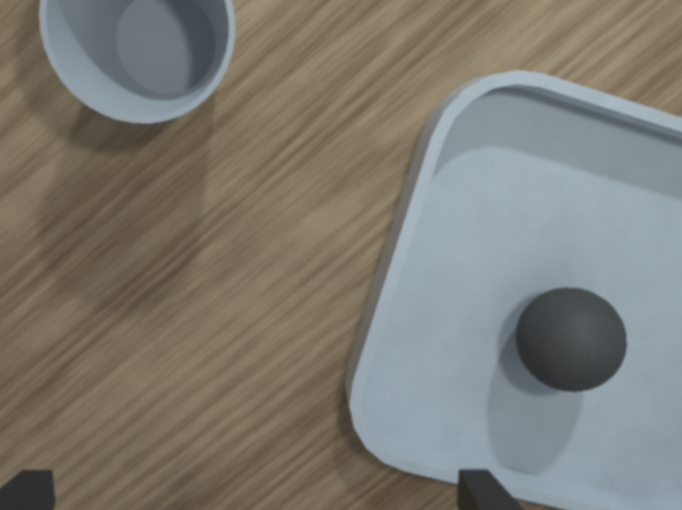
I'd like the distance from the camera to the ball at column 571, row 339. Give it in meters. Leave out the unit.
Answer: 0.37
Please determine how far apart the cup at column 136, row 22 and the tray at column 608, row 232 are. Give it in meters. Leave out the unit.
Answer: 0.32
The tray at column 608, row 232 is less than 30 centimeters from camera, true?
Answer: No
